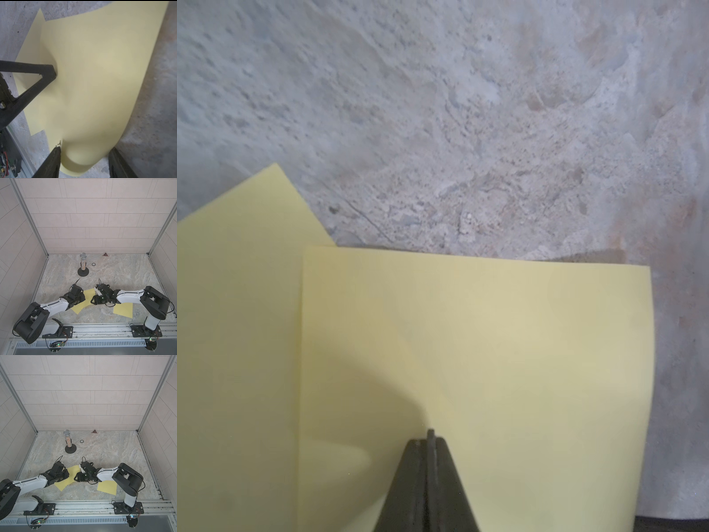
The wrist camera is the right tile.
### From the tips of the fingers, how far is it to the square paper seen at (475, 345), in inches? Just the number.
1.3

